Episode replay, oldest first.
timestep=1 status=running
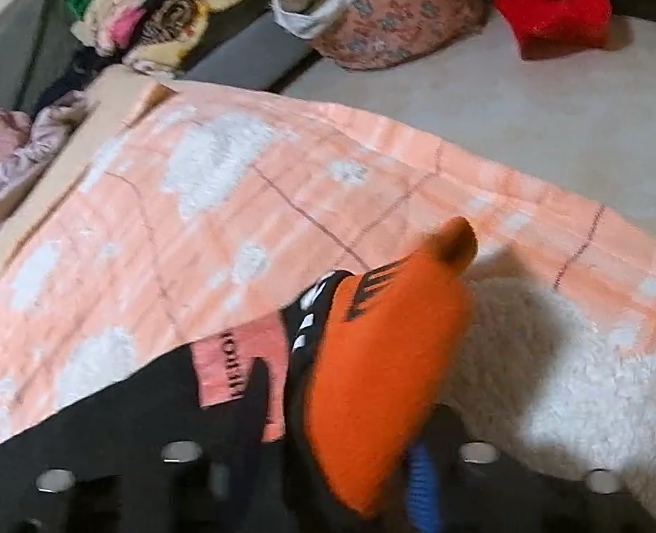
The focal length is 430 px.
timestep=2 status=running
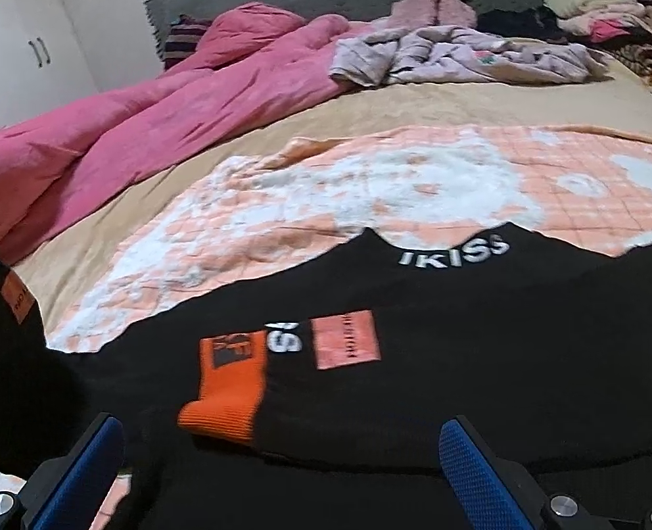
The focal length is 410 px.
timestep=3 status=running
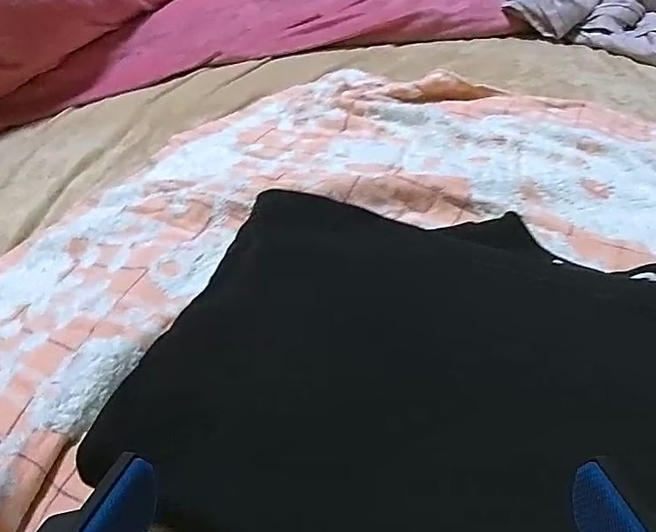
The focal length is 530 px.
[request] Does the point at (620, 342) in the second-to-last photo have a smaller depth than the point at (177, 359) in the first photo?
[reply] nope
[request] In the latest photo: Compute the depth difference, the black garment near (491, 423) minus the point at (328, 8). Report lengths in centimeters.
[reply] -61.7 cm
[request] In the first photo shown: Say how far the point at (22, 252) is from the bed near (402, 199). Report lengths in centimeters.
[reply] 52.5 cm
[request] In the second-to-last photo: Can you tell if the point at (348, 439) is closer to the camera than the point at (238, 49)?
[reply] yep
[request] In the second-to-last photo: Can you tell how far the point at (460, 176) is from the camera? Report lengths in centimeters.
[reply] 45.1 cm
